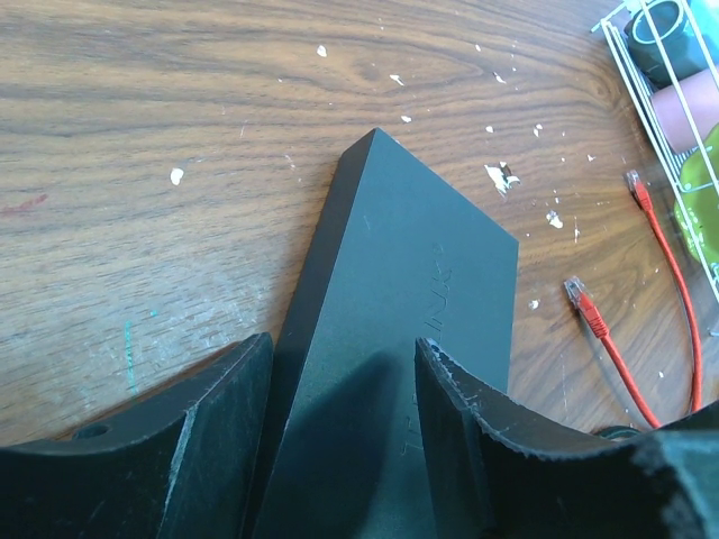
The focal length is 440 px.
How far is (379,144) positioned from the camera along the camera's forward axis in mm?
177

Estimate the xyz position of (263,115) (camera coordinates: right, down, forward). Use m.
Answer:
(-0.042, -0.065, 0.178)

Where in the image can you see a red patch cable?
[606,337]

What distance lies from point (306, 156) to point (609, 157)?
0.348 meters

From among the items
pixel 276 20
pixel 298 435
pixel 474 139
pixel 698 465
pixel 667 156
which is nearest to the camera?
pixel 698 465

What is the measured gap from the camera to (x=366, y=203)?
0.165 metres

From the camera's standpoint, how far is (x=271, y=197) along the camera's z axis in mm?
171

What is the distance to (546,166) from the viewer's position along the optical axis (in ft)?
1.069

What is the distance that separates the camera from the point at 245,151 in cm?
16.9

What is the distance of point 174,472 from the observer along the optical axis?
7.0cm

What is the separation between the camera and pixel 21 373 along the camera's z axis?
11.1 cm

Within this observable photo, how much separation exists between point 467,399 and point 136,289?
0.337 feet

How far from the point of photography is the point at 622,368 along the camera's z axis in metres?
0.293

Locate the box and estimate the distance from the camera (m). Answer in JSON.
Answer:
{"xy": [416, 292], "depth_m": 0.169}

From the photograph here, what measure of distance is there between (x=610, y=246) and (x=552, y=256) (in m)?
0.102

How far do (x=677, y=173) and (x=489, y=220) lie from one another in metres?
0.388

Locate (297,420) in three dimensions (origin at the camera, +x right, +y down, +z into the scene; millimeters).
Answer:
(-20, 42, 124)

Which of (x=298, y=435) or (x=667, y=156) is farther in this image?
(x=667, y=156)

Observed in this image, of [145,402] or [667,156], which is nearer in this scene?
[145,402]
